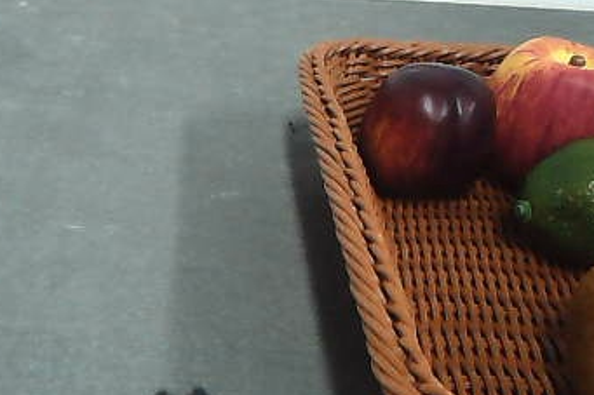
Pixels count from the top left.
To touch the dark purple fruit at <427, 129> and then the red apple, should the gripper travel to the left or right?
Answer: Right
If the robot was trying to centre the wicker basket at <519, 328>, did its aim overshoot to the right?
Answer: No
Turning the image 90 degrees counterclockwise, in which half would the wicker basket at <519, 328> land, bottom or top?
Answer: Top
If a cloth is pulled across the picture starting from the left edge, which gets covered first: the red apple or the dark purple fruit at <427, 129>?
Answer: The dark purple fruit
